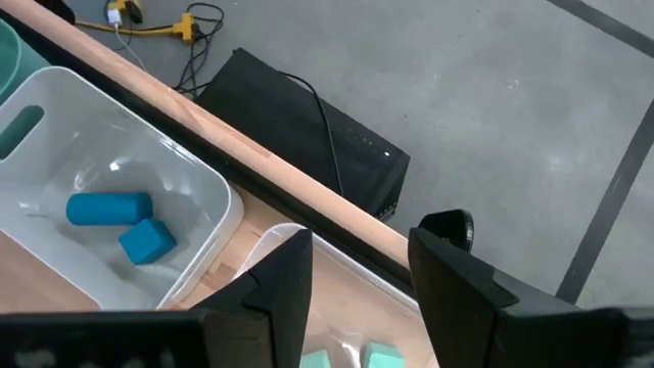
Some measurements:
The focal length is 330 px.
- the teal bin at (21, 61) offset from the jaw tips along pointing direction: 191 mm
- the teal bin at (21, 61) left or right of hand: Left
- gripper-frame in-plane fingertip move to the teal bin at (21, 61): Left 266 mm; up 56 mm
